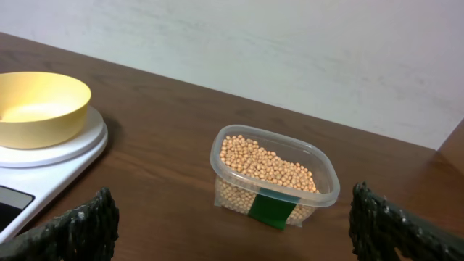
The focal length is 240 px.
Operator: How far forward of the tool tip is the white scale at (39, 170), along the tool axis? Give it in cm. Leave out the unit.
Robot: 14.2
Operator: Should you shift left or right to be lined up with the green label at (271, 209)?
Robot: right
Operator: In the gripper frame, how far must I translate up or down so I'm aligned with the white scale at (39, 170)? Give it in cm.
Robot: down 7.8
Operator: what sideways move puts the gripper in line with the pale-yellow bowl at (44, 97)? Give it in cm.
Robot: left 24.7
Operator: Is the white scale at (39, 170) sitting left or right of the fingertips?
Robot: left
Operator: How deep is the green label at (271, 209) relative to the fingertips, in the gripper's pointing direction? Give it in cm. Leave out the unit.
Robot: 14.2
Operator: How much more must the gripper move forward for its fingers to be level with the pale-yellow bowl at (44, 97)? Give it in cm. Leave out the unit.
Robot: 22.4
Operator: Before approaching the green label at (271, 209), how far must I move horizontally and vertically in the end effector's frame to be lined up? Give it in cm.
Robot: right 4.8, down 13.1
